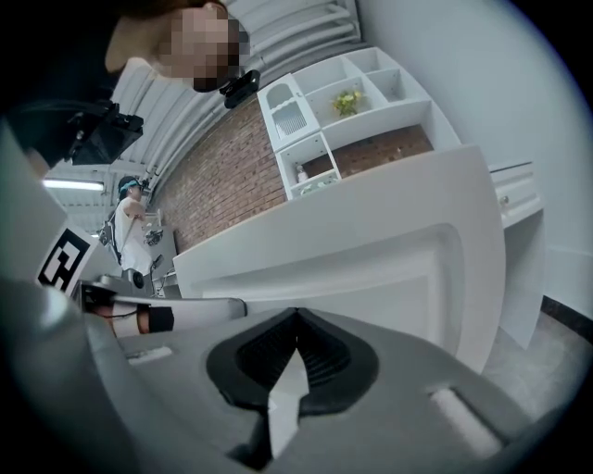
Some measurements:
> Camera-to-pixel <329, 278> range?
About 10.1 centimetres from the camera.
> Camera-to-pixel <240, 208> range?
About 128.3 centimetres from the camera.
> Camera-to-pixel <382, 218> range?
About 7.9 centimetres from the camera.
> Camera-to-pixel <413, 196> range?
About 6.9 centimetres from the camera.
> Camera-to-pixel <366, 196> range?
About 8.1 centimetres from the camera.
